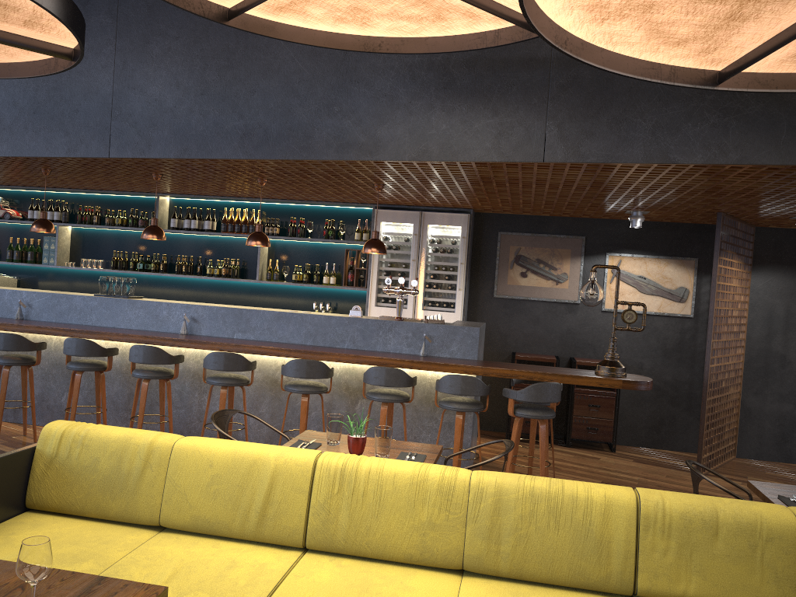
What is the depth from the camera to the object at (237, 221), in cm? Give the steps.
Edges: (237, 208), (237, 234)
Real span parallel to the image plane ≈ 33.7 cm
Span in pixels = 234 - 208 = 26 px
Focal length ≈ 690 px
Distance = focal length * real span / span in pixels = 690 * 33.7 / 26 = 894.3 cm
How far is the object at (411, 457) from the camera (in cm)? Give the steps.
Edges: (398, 455), (425, 458)
Real span parallel to the image plane ≈ 15.8 cm
Span in pixels = sqrt((425 - 398)^2 + (458 - 455)^2) = 27 px
Distance = focal length * real span / span in pixels = 690 * 15.8 / 27 = 403.8 cm
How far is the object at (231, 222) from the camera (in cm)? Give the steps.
Edges: (231, 207), (231, 233)
Real span parallel to the image plane ≈ 33.2 cm
Span in pixels = 233 - 207 = 26 px
Distance = focal length * real span / span in pixels = 690 * 33.2 / 26 = 881.1 cm
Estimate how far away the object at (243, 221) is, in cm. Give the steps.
Edges: (244, 209), (243, 233)
Real span parallel to the image plane ≈ 32.2 cm
Span in pixels = sqrt((244 - 243)^2 + (233 - 209)^2) = 24 px
Distance = focal length * real span / span in pixels = 690 * 32.2 / 24 = 925.8 cm
